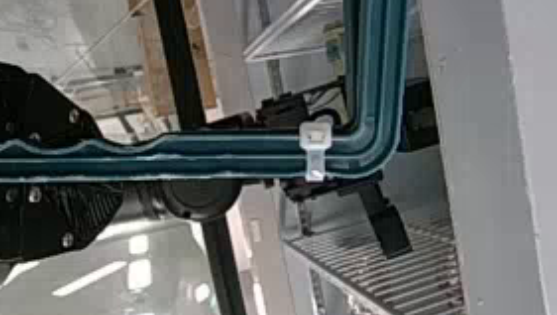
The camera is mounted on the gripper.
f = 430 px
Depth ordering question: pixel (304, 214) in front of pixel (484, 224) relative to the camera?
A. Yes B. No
B. No
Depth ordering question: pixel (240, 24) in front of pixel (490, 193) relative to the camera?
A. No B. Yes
A. No
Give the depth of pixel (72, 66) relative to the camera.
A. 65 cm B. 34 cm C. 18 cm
A. 65 cm
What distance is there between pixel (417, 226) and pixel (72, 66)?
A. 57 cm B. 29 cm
A. 57 cm
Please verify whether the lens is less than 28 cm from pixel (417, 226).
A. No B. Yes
A. No
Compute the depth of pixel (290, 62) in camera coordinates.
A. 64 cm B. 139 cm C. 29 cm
A. 64 cm
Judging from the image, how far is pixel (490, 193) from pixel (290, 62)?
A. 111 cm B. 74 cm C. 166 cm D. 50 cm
D. 50 cm
